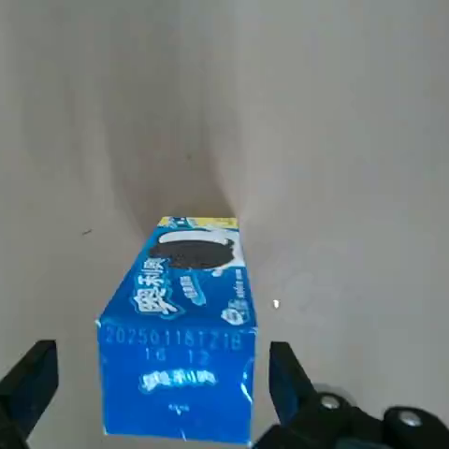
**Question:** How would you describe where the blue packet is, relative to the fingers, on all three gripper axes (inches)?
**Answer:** 0.3 in right, 0.9 in up, 1.1 in back.

